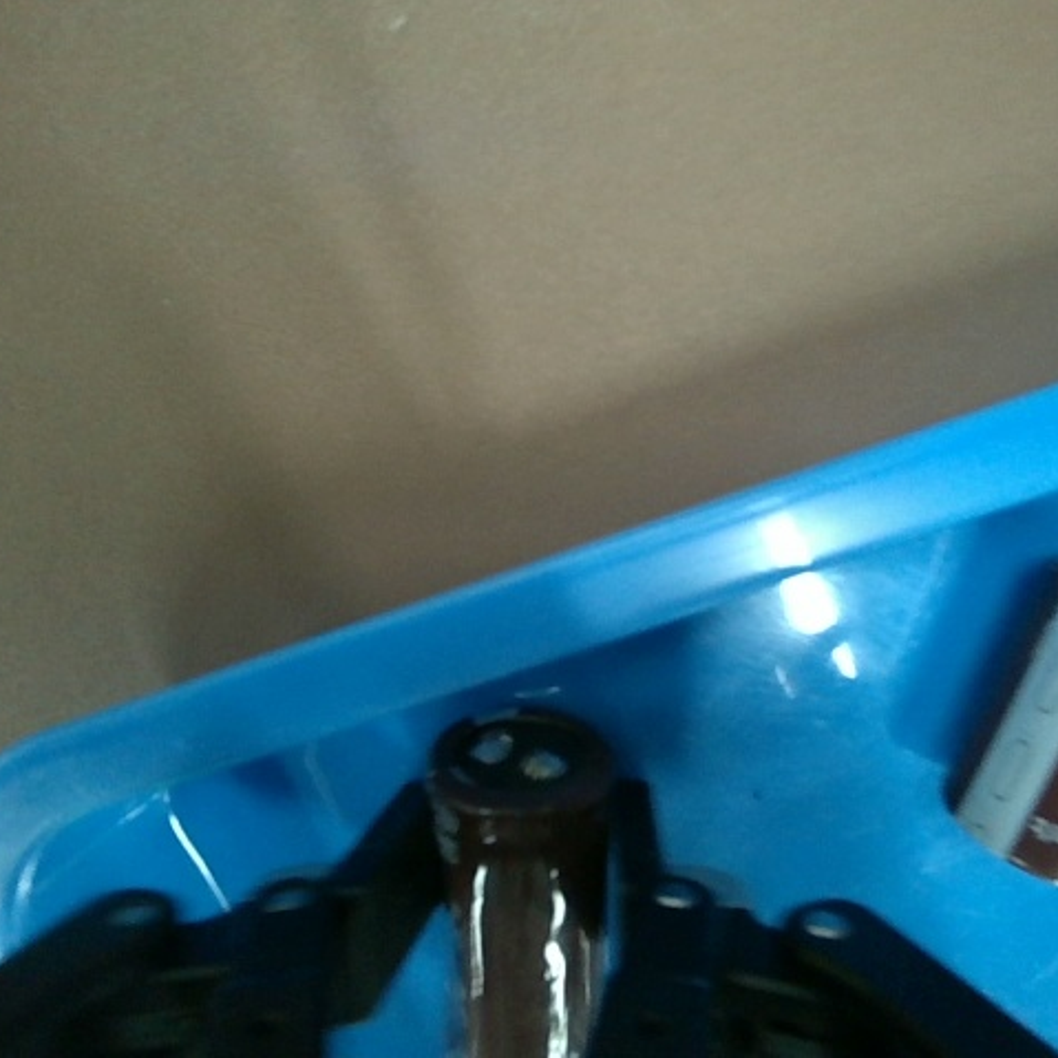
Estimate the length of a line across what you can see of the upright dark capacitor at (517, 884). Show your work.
Physical size ≈ 2.4 cm
Edge pixels: (449, 884), (606, 884)
Apparent size = 606 - 449 = 157 px
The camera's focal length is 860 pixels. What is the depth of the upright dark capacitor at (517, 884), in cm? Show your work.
Depth = focal length * physical size / apparent size = 860 * 2.4 / 157 = 13.1 cm
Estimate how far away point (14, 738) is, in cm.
14.9
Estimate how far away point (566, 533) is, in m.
0.141
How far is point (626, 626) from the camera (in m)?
0.105
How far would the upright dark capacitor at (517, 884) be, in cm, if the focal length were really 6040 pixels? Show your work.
Depth = focal length * physical size / apparent size = 6040 * 2.4 / 157 = 92.3 cm
